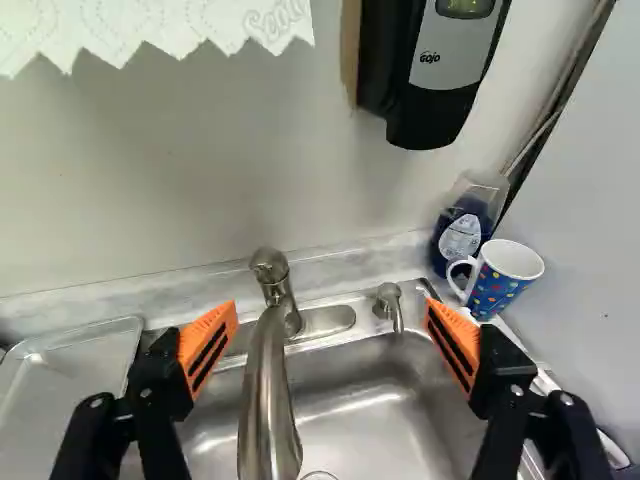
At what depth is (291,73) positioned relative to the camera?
0.888ft

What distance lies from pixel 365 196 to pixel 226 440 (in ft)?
1.806

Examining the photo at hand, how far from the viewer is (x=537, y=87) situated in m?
0.338

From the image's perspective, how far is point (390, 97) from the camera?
24.7cm

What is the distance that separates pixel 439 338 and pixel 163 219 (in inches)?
15.34

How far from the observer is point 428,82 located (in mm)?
226

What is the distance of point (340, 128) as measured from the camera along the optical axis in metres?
0.327

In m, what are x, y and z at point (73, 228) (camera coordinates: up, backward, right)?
(0.031, -0.325, -0.360)

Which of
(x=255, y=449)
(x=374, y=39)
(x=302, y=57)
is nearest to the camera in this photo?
(x=255, y=449)

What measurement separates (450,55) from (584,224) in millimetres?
285

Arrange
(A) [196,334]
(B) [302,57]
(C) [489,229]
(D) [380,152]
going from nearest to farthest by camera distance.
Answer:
1. (A) [196,334]
2. (B) [302,57]
3. (D) [380,152]
4. (C) [489,229]

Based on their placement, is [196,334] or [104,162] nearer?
[196,334]

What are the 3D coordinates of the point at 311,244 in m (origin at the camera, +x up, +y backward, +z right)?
(0.012, -0.463, -0.036)

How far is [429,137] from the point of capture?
0.262 m

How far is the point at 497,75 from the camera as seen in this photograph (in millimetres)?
318

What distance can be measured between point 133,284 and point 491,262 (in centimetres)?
59.2

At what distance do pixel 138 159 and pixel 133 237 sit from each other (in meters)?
0.131

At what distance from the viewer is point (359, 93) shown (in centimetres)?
29.5

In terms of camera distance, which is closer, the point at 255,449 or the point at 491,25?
the point at 255,449

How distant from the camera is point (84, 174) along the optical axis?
0.285 metres

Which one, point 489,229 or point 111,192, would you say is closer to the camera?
point 111,192

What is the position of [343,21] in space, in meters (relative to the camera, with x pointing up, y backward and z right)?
(0.245, -0.249, 0.014)

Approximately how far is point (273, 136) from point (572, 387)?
56.6cm
